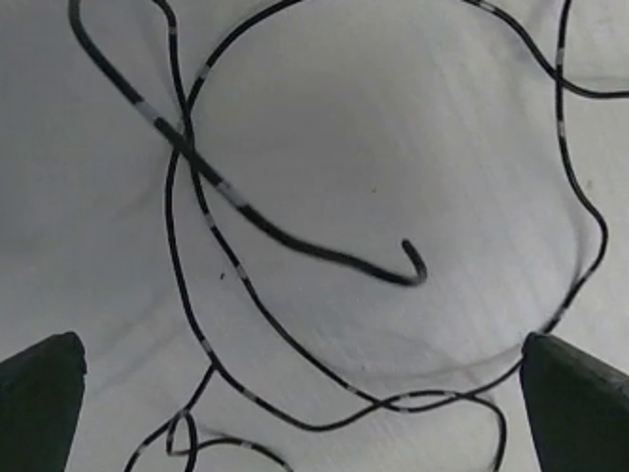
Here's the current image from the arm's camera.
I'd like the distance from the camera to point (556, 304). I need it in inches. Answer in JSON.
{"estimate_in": 7}
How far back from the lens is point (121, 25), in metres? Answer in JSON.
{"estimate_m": 0.14}
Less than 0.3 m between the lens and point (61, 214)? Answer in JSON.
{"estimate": true}
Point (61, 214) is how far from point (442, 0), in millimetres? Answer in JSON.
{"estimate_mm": 91}
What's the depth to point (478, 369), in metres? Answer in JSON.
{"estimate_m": 0.19}
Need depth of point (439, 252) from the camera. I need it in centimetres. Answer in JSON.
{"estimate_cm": 17}
